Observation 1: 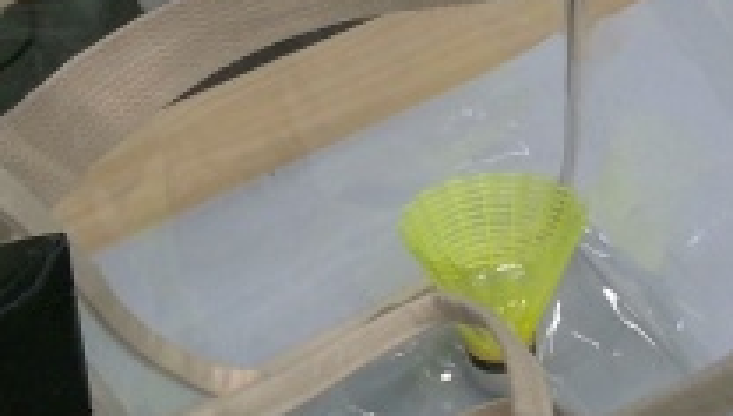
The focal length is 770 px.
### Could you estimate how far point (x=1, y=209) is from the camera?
roughly 161mm

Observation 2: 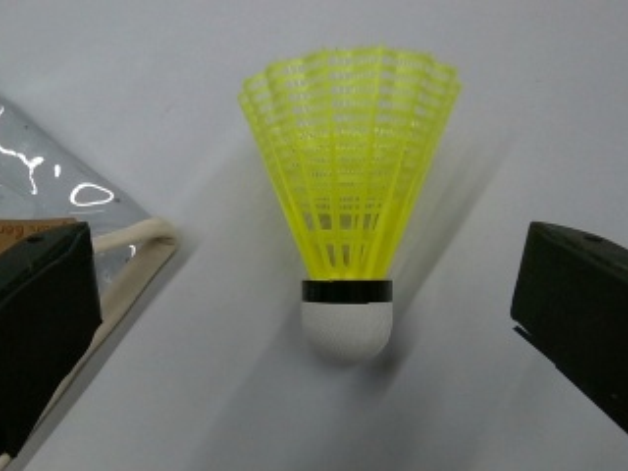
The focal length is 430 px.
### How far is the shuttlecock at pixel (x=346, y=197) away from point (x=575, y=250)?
roughly 53mm

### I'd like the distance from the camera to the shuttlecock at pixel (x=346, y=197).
roughly 114mm

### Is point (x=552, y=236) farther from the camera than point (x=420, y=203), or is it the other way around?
point (x=420, y=203)

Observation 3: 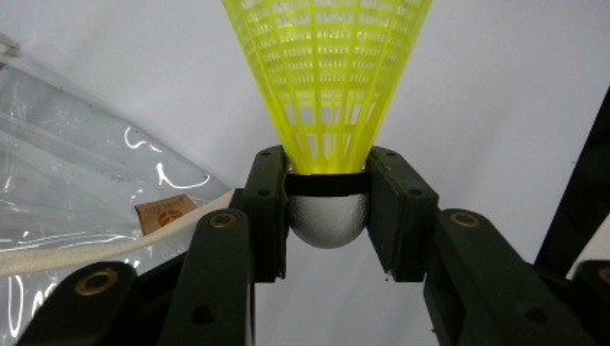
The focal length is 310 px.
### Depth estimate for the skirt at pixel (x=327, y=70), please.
roughly 68mm

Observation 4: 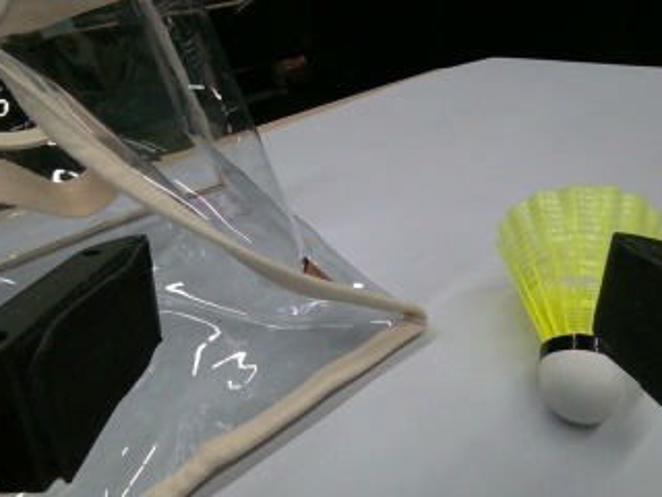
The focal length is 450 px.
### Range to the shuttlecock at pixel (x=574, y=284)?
roughly 161mm

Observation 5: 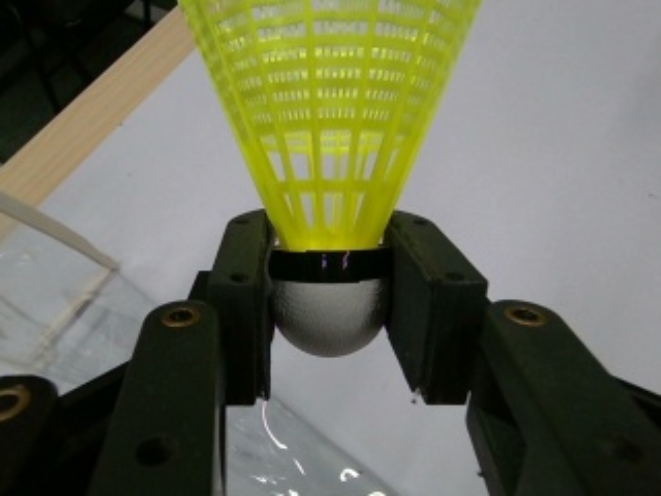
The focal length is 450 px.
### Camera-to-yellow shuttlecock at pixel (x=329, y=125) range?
roughly 71mm

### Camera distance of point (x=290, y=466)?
roughly 234mm

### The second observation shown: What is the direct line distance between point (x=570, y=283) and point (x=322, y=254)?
roughly 57mm

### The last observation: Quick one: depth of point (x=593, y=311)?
roughly 260mm

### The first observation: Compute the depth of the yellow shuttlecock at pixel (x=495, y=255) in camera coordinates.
roughly 277mm

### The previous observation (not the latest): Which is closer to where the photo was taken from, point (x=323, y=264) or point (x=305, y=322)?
point (x=305, y=322)

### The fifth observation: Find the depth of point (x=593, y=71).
roughly 344mm

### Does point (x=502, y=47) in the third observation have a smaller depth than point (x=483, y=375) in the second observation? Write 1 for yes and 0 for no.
0

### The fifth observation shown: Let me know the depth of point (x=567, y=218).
roughly 289mm

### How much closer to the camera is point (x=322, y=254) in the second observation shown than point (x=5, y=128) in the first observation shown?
75mm

